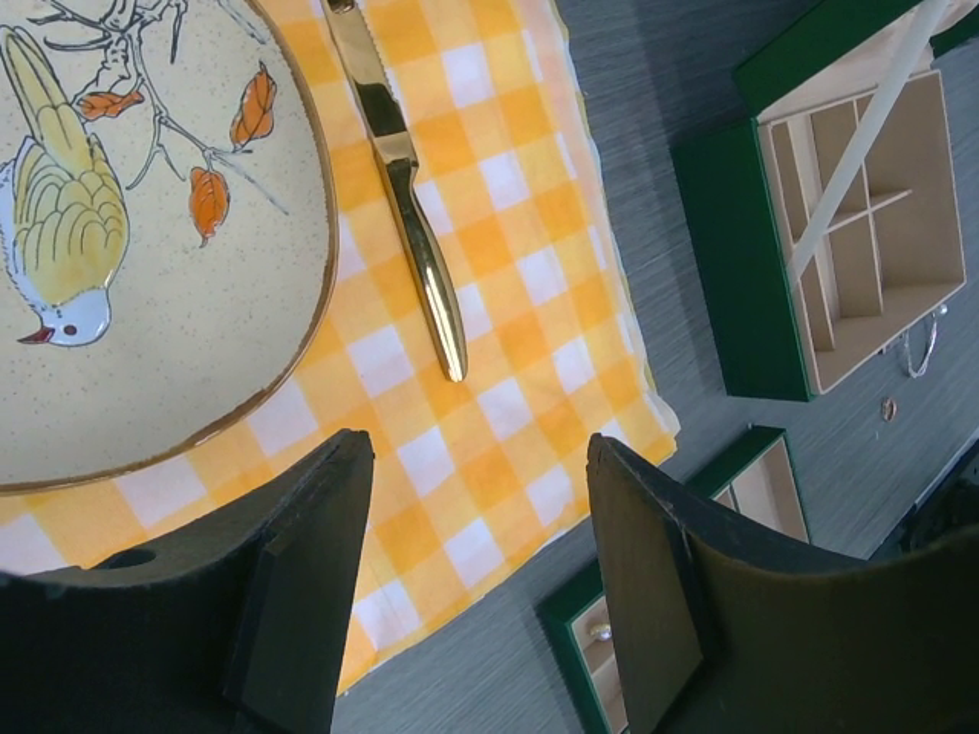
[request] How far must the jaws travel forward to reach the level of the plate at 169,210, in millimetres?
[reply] About 104 mm.
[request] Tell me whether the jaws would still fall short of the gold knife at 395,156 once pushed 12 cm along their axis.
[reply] Yes.
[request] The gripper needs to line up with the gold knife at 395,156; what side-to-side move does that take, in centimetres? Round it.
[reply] Left by 4 cm.
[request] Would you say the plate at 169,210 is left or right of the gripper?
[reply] Left.
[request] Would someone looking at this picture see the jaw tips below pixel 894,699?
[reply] No.
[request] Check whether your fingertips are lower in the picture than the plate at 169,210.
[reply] Yes.
